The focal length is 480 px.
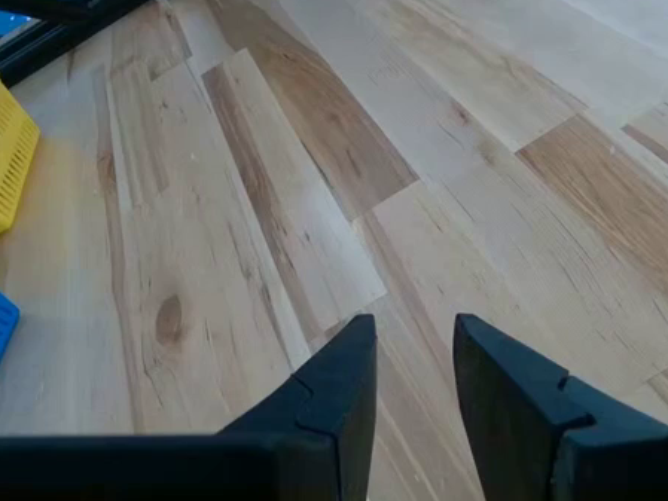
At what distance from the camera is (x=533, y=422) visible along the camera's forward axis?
0.063 m

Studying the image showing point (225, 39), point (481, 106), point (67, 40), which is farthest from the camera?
point (67, 40)

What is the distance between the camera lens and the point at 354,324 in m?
0.098

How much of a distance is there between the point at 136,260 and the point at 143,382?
0.086 metres

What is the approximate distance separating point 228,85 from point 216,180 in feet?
0.334

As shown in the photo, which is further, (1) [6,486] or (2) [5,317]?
(2) [5,317]

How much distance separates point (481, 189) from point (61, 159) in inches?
14.22

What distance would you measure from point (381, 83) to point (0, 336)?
0.280 meters

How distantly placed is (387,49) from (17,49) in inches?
19.27

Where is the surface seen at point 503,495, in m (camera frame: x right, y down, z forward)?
(0.027, 0.039, 0.075)

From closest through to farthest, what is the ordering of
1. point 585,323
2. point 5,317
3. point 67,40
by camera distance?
point 585,323 → point 5,317 → point 67,40

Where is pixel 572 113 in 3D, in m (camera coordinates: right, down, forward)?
(0.118, -0.068, 0.231)

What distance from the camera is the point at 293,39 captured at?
0.379 m

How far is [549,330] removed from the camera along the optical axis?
180 mm

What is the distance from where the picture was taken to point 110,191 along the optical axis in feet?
1.198

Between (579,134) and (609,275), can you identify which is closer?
(609,275)

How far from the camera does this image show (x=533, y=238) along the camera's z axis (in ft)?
0.667

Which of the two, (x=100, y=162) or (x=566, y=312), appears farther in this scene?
(x=100, y=162)

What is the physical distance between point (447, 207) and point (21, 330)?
273 mm

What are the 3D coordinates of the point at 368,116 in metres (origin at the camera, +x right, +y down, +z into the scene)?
(0.021, -0.081, 0.293)

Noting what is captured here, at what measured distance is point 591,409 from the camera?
62mm

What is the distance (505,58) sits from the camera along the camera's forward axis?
10.69 inches

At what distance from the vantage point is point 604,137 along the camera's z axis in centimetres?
21.5
